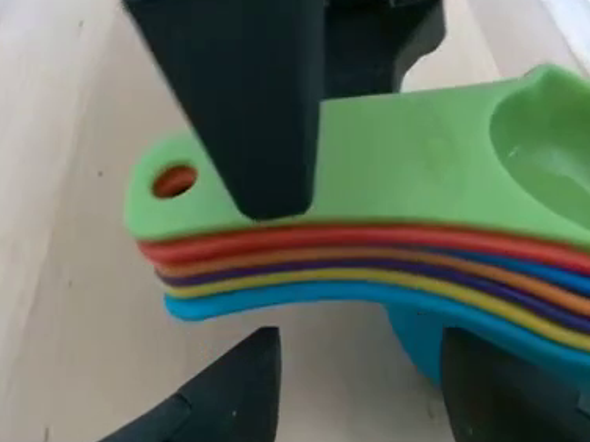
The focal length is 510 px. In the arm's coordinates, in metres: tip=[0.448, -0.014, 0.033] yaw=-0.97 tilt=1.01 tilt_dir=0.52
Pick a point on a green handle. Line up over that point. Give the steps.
Green handle: at (364, 146)
Where the gripper would land: (334, 426)
Offset right in the image ≈ -0.004 m
Offset up in the image ≈ 0.031 m
Image right, in the arm's axes = (cos(yaw), sin(yaw)) = (cos(-0.97), sin(-0.97)) = (0.565, -0.825)
Image up, in the arm's axes = (-sin(yaw), cos(yaw)) = (0.825, 0.565)
Move = offset right × image right + offset up × image up = -0.004 × (0.565, -0.825) + 0.031 × (0.825, 0.565) = (0.023, 0.021) m
Target = tip + move = (0.448, -0.014) + (0.023, 0.021) = (0.471, 0.007) m
Length of the move = √(0.023² + 0.021²) = 0.031 m
Already lined up (within 0.02 m)? 0.031 ≥ 0.02, so no
